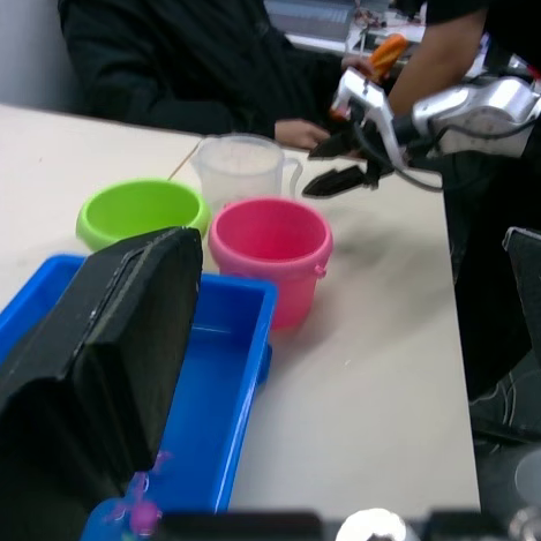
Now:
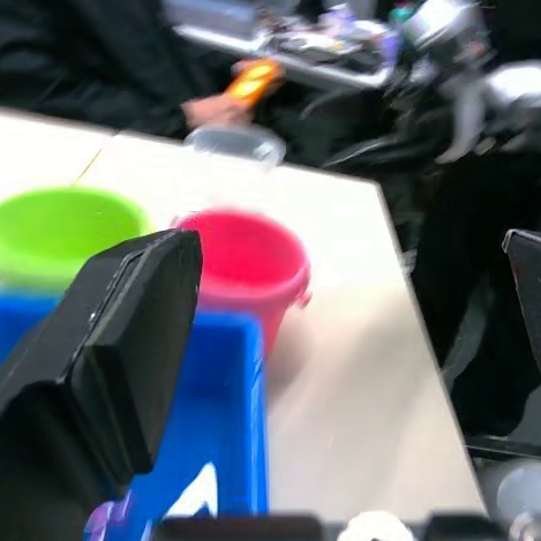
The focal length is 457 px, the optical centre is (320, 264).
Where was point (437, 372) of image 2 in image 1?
[461, 356]
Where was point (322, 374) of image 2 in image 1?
[348, 352]
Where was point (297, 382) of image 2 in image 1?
[323, 357]
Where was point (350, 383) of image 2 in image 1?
[372, 361]
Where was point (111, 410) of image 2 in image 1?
on the gripper
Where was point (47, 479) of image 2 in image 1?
on the gripper
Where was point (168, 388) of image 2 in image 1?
on the gripper
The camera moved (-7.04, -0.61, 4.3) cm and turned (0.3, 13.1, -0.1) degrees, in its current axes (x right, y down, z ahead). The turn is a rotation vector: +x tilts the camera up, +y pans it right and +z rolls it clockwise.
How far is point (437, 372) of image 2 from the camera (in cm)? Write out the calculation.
Same point in image 1: (461, 356)
Lens distortion: small
Without the rotation = (461, 356) rotated by (-0.3, -13.1, 0.1) degrees = (352, 355)
Parallax in x = 352 − 437 = -85 px
Pixels from centre = 352 − 320 = 32 px
Depth = (focal length × move right − pixels from centre × move ahead) / parallax = (457 × (-7.04) − 32 × 4.3) / (-85) = (-3217.28 − 137.6) / (-85) = -3354.88 / (-85) = 39.5 cm
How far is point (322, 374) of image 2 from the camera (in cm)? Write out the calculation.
Same point in image 1: (348, 352)
Lens distortion: small
Without the rotation = (348, 352) rotated by (-0.3, -13.1, 0.1) degrees = (243, 356)
Parallax in x = 243 − 322 = -79 px
Pixels from centre = 243 − 320 = -77 px
Depth = (focal length × move right − pixels from centre × move ahead) / parallax = (457 × (-7.04) − (-77) × 4.3) / (-79) = (-3217.28 − (-331.1)) / (-79) = -2886.18 / (-79) = 36.5 cm
